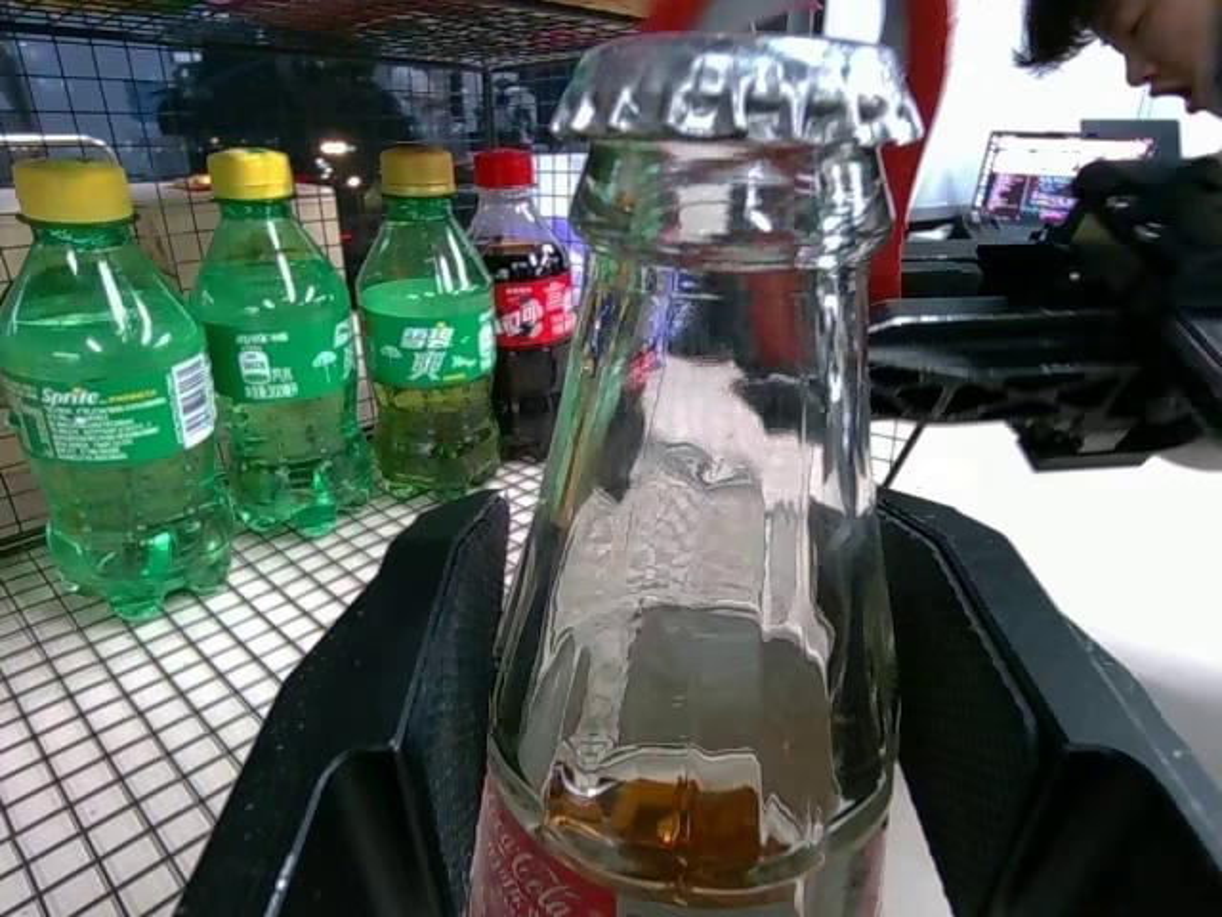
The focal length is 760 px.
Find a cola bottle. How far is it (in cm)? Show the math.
Position in the image: (694, 736)
Edges: (546, 466), (873, 502)
Span in the image = √((873 - 546)² + (502 - 466)²) = 329 px
Actual span ≈ 3.4 cm
Distance from the camera = focal length × actual span / span in the image = 760 × 3.4 / 329 = 7.9 cm
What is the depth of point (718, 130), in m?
0.067
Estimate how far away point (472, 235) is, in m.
0.388
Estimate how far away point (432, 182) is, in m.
0.324
